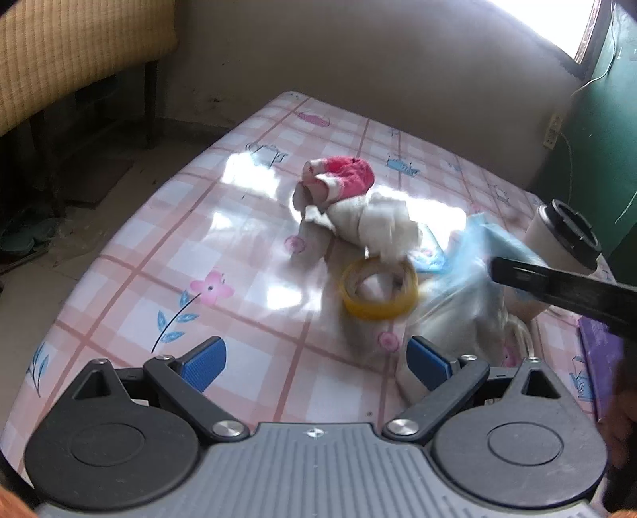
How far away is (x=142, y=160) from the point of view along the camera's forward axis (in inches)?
35.07

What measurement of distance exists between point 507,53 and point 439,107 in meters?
0.363

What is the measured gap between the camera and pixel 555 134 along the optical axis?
0.787 metres

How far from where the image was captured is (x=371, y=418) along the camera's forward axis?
0.548 feet

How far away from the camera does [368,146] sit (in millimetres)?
417

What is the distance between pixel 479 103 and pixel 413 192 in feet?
2.761

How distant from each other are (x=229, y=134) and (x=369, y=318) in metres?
0.291

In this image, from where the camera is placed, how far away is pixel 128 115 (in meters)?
0.883

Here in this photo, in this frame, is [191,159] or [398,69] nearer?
[398,69]

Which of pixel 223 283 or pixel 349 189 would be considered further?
pixel 349 189

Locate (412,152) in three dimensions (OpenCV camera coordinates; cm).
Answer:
(15.5, -20.1, 45.1)

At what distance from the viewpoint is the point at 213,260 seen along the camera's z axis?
210 millimetres

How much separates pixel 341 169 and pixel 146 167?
0.908m

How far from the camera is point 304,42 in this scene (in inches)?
30.34

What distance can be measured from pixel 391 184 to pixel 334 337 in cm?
23.6

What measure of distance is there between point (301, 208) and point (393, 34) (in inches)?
34.85

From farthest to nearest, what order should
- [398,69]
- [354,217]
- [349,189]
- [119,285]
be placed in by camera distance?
[398,69], [349,189], [354,217], [119,285]

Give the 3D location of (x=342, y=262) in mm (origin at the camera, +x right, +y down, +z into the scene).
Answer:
(20, -9, 246)

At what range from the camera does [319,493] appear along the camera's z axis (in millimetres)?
40

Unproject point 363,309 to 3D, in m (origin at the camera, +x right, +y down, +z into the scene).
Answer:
(0.030, 0.025, 0.204)

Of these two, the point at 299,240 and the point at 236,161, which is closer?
the point at 299,240

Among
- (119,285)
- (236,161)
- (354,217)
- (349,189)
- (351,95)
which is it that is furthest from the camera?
(351,95)

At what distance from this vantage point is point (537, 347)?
0.244 metres
